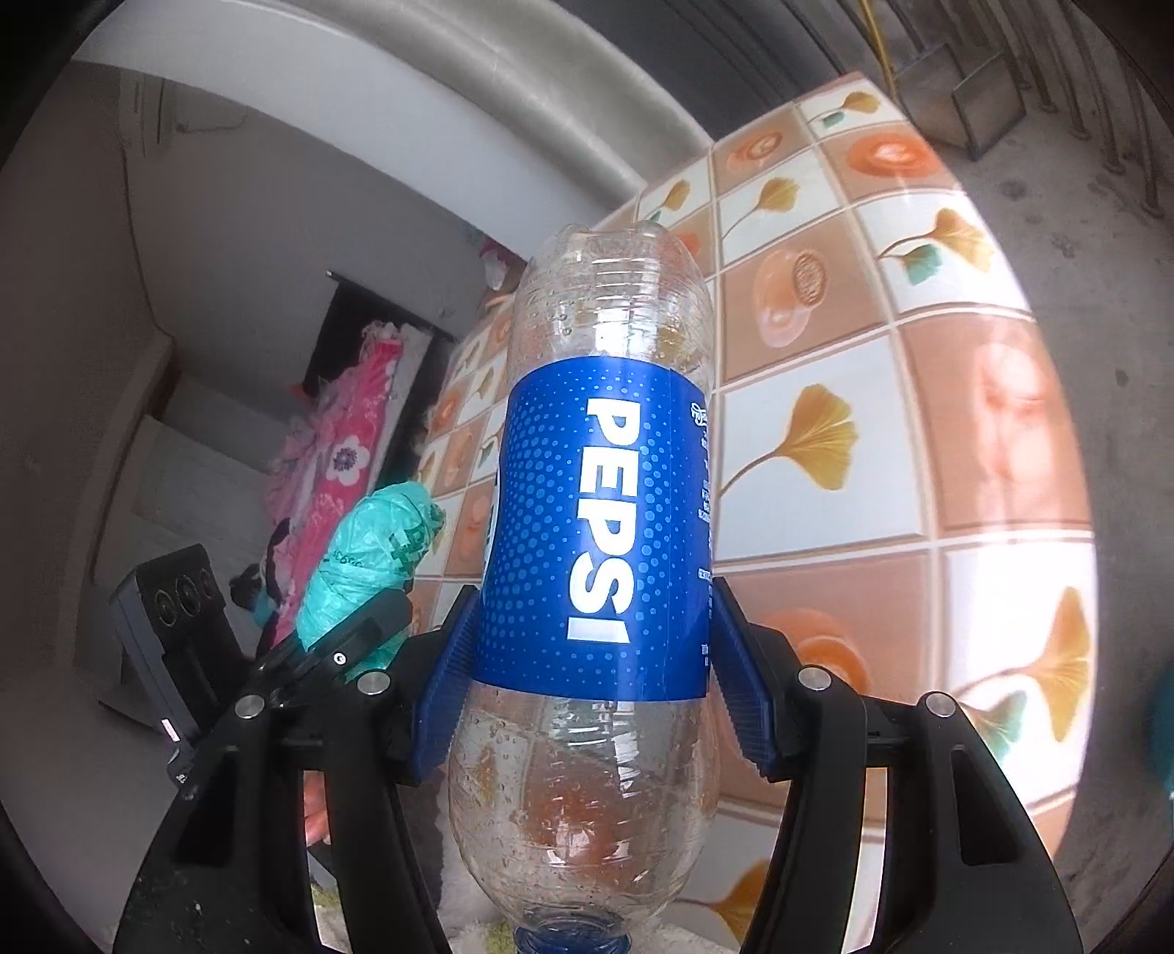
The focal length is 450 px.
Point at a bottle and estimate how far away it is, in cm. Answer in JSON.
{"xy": [602, 514], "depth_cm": 9.7}
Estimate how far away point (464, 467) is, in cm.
48.8
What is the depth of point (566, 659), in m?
0.086
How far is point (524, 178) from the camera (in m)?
0.799
